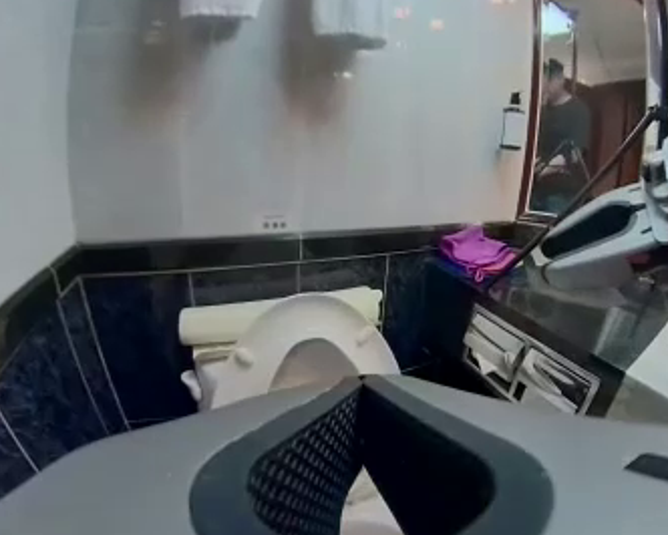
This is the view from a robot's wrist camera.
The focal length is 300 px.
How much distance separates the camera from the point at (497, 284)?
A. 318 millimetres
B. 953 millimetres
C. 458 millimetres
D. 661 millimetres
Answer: D. 661 millimetres
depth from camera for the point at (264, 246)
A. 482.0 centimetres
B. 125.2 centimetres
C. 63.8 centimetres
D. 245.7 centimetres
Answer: C. 63.8 centimetres
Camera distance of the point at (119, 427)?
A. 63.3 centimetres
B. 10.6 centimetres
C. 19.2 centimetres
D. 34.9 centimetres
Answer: A. 63.3 centimetres
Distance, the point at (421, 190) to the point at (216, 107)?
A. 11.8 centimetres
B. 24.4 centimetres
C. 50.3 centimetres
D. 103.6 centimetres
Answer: C. 50.3 centimetres
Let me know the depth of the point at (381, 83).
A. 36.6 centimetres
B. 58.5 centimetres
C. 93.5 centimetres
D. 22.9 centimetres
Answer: B. 58.5 centimetres
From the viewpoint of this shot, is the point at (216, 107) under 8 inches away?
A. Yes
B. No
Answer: B. No
